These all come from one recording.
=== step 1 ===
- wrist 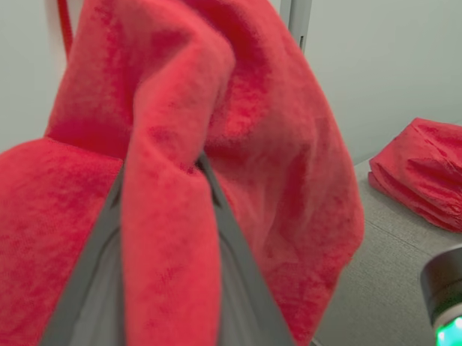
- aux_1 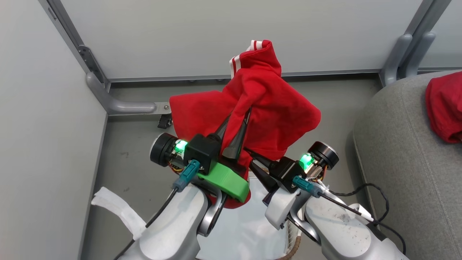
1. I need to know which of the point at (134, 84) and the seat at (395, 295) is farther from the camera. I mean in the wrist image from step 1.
the seat at (395, 295)
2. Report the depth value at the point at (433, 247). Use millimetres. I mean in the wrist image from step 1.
about 472 mm
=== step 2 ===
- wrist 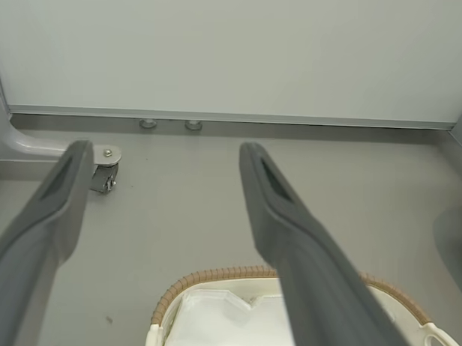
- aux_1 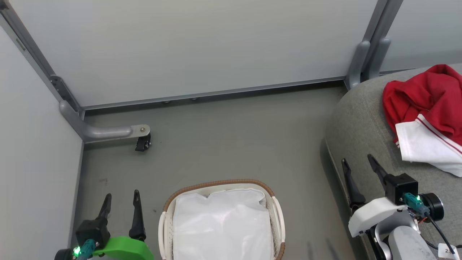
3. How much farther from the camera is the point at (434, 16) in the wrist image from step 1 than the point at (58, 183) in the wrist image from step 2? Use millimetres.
933 mm
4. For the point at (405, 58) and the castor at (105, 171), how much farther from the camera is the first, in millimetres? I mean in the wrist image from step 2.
about 113 mm
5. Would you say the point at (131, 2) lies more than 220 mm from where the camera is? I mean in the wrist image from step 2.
yes
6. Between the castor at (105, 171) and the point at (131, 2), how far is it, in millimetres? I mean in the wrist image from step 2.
about 285 mm
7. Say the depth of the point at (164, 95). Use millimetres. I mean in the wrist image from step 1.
about 77 mm
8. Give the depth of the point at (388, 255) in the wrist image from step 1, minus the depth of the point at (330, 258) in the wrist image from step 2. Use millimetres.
414 mm
